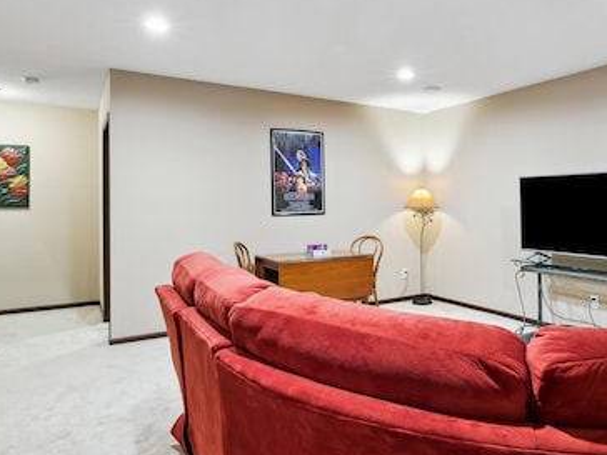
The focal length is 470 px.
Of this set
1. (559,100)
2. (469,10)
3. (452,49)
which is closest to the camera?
(469,10)

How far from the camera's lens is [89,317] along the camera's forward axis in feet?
18.3

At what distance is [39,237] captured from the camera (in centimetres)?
609

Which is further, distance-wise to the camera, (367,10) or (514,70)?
(514,70)

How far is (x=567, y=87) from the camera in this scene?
13.1ft

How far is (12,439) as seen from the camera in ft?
9.01

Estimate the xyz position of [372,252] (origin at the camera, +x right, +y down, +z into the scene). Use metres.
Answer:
(0.86, 0.29, 5.55)

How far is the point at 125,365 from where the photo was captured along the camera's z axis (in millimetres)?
3859

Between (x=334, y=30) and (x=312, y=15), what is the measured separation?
271 mm

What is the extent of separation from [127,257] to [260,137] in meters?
1.71

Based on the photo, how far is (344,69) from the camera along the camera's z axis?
4.09 meters

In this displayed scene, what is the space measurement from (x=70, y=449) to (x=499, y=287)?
3.89 m

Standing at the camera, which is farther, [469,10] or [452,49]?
[452,49]

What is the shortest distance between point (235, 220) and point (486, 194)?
269cm

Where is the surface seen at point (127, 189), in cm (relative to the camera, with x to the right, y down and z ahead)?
(-152, -35, 449)

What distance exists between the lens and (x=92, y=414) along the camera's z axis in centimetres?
300

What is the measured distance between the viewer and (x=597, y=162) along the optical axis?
372 cm

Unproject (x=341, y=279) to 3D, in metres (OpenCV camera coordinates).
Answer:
(0.40, 0.51, 4.65)

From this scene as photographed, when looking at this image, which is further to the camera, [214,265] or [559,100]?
[559,100]

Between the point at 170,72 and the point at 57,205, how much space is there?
8.69 ft

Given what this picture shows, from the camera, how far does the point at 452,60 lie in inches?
146

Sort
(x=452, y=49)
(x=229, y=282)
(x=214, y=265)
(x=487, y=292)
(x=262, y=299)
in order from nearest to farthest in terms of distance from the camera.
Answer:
(x=262, y=299)
(x=229, y=282)
(x=214, y=265)
(x=452, y=49)
(x=487, y=292)

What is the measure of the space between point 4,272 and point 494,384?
20.6ft
